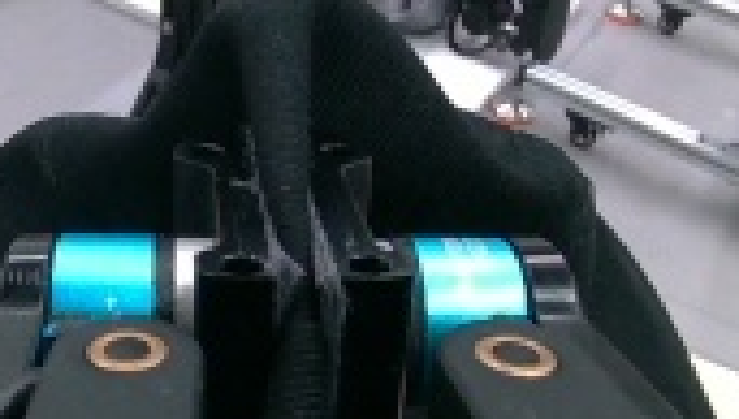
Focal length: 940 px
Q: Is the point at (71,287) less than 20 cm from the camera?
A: yes
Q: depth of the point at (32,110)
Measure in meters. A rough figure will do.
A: About 1.62 m.
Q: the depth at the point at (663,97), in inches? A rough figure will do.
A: Close to 77 in.
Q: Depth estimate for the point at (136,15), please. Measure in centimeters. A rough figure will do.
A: Close to 190 cm.
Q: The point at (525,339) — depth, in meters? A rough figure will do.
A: 0.08 m.
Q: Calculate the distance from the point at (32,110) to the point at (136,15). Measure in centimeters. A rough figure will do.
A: My estimate is 39 cm.
